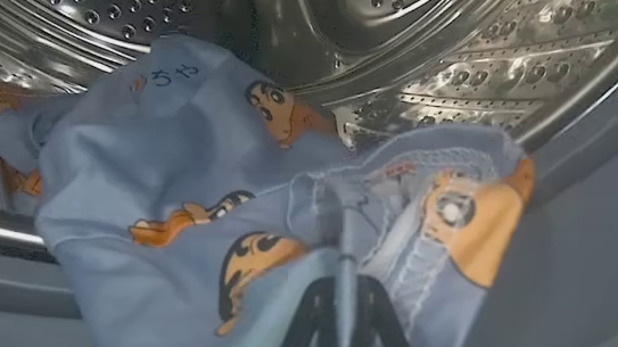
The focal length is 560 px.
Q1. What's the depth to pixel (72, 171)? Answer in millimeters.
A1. Around 181 mm

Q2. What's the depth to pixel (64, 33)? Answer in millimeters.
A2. Around 401 mm

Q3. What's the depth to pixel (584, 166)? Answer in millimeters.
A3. Around 142 mm

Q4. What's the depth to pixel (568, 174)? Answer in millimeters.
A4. Around 145 mm

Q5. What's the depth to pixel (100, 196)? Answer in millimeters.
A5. Around 176 mm

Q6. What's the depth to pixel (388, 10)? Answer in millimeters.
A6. Around 383 mm

